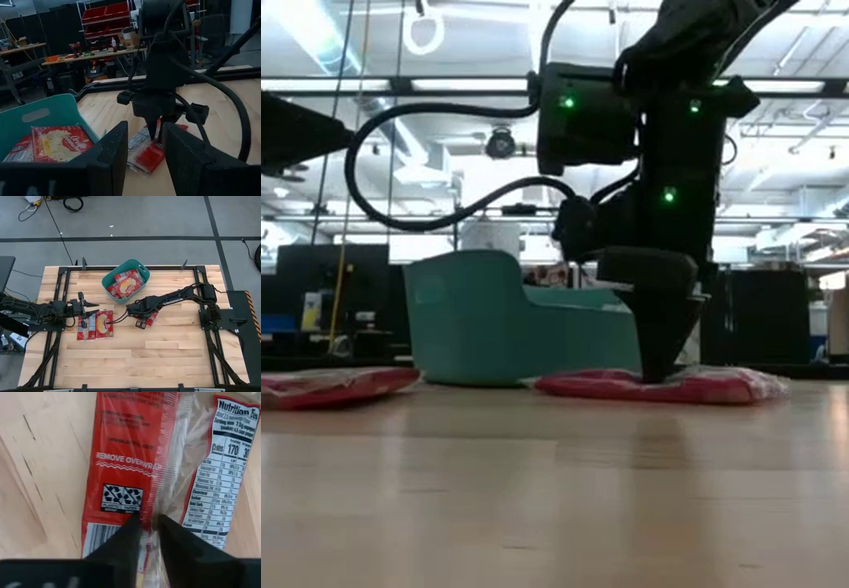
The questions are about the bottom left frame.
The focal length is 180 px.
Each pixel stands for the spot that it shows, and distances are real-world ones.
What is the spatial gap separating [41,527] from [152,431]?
0.085m

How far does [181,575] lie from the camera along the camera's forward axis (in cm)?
6.7

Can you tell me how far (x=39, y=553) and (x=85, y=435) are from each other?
79 millimetres

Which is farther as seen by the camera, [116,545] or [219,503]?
[219,503]

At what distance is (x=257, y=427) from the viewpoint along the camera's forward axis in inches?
4.17

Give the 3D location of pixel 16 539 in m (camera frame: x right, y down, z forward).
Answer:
(-0.069, 0.030, 0.106)

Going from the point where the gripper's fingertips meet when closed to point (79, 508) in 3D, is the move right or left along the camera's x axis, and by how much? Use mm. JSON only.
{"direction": "left", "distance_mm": 43}

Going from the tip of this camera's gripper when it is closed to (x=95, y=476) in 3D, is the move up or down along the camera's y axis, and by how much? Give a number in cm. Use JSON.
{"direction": "up", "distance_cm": 2.6}

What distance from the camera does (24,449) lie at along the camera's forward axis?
3.78 inches

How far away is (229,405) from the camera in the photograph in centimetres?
9.2

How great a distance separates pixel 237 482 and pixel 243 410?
0.131 feet

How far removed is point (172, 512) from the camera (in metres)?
0.102

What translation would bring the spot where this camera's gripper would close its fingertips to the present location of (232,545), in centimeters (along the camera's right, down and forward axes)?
(6.2, 2.1, 1.7)

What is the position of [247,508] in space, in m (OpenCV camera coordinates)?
(0.081, 0.013, 0.120)

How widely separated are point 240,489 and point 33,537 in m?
0.136

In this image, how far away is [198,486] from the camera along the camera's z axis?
9.8 centimetres

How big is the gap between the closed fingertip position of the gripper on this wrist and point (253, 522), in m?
0.077

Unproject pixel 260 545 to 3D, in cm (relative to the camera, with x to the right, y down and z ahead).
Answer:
(9.7, 4.2, 12.9)

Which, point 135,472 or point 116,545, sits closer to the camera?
point 116,545

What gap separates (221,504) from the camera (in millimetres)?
102

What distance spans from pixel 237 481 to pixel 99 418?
0.279ft

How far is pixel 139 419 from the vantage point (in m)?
0.087

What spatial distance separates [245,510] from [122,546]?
99mm

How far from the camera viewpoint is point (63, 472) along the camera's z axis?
0.334 feet
